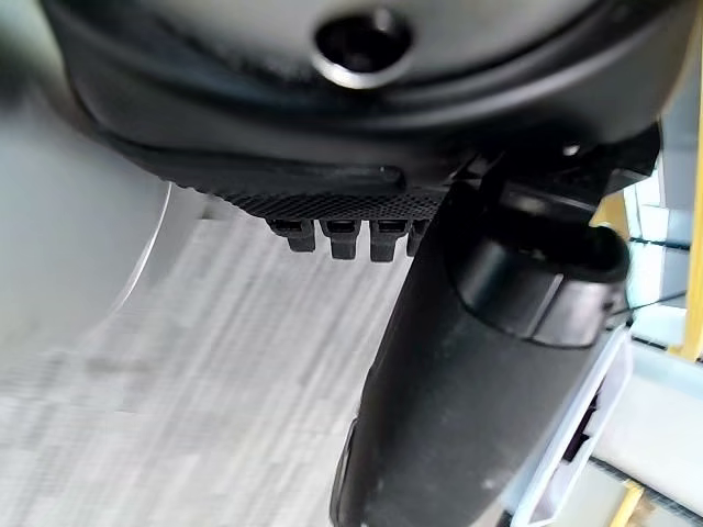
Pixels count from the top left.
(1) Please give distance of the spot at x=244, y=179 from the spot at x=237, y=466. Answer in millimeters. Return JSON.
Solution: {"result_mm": 981}
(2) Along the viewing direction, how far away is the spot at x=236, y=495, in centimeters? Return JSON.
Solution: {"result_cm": 88.3}
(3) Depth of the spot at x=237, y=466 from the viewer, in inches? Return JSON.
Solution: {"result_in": 33.5}
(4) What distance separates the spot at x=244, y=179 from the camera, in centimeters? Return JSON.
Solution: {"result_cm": 6.2}
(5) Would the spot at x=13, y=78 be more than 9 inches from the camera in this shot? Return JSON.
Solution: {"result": false}
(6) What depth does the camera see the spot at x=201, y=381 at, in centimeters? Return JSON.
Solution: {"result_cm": 70.5}
